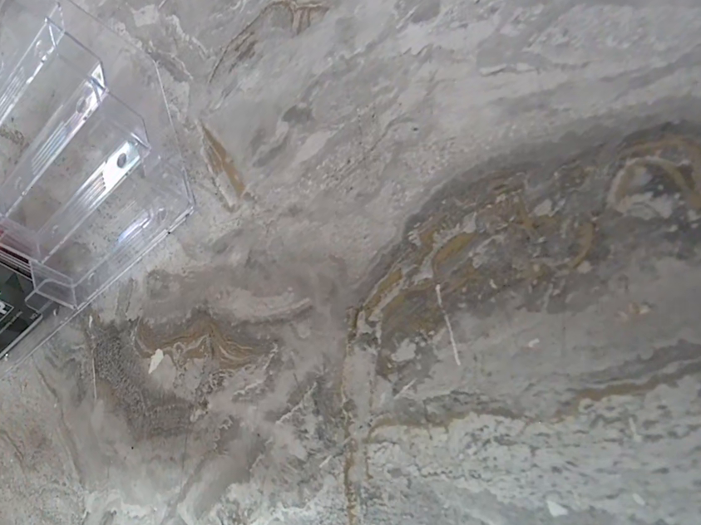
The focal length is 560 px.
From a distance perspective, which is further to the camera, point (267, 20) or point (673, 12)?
point (267, 20)

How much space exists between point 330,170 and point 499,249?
0.07m

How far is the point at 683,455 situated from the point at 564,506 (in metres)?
0.03

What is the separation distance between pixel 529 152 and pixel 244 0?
0.16m

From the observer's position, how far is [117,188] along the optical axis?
272 mm

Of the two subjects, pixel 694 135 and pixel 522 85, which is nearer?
pixel 694 135

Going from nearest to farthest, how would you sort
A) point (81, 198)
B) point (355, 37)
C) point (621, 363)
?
1. point (621, 363)
2. point (355, 37)
3. point (81, 198)

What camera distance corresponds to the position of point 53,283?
29.1cm

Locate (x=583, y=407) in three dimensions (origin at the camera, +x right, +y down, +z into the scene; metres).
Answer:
(0.059, 0.039, 0.182)

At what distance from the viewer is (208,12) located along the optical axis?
30.5 cm

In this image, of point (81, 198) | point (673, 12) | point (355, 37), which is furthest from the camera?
point (81, 198)

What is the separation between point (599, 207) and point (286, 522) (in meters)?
0.14

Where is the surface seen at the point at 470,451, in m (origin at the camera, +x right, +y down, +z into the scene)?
(0.034, 0.055, 0.190)

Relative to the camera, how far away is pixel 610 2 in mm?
211

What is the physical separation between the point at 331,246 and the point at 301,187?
31 millimetres

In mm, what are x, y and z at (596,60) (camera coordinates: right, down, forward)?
(65, -53, 208)

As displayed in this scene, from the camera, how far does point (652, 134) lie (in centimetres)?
19.6

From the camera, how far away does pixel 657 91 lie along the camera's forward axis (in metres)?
0.20

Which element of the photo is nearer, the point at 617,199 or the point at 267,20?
the point at 617,199

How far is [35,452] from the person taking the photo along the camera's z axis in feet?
0.96

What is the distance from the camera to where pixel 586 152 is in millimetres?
202

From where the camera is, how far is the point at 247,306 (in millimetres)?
245

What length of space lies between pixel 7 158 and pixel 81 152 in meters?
0.05
